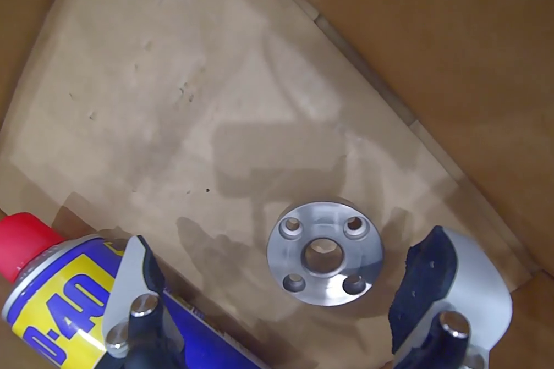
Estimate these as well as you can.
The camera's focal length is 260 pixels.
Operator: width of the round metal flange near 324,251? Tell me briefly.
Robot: The estimated width of the round metal flange near 324,251 is 5.4cm.
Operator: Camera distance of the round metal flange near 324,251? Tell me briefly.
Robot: Measured from the camera, the round metal flange near 324,251 is 13.7cm away.
